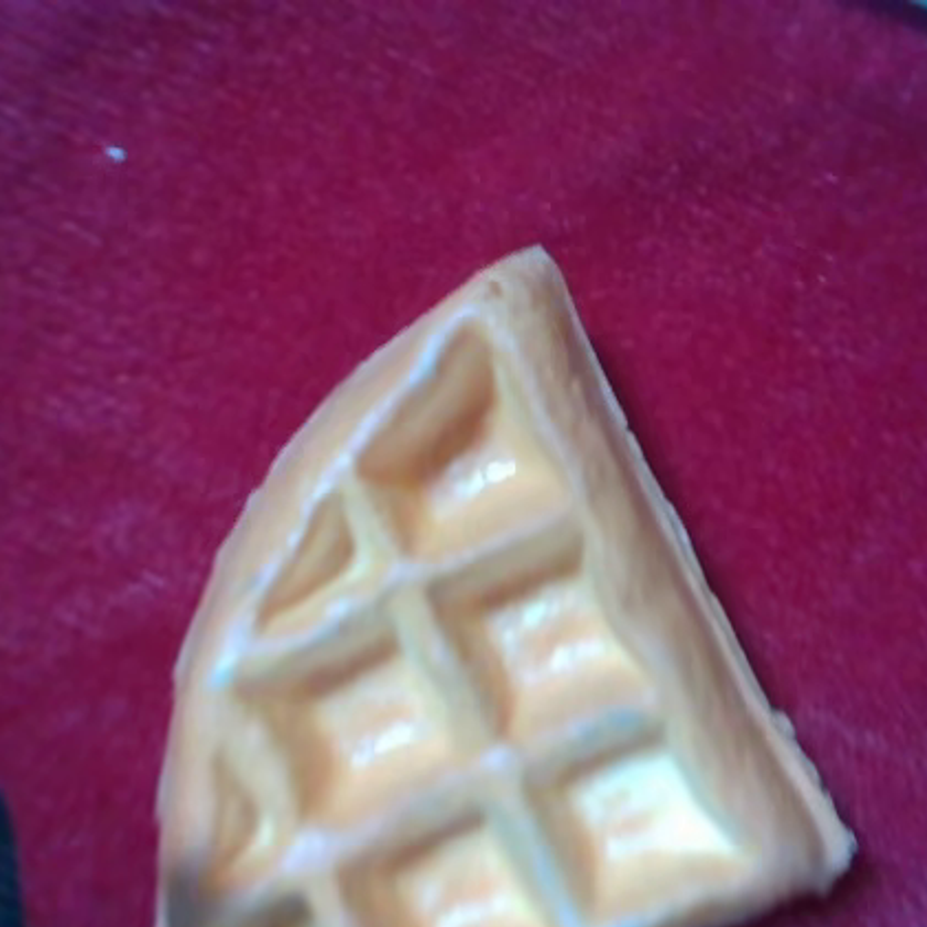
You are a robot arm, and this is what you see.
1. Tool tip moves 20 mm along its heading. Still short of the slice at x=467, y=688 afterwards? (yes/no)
yes
